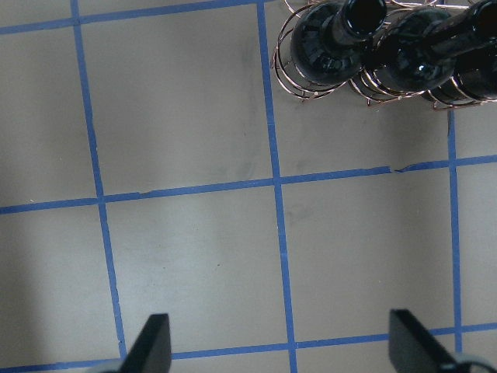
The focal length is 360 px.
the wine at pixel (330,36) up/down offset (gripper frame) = 16.5 cm up
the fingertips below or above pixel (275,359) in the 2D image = above
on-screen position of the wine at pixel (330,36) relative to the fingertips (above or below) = above
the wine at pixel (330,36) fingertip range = 22.1 cm
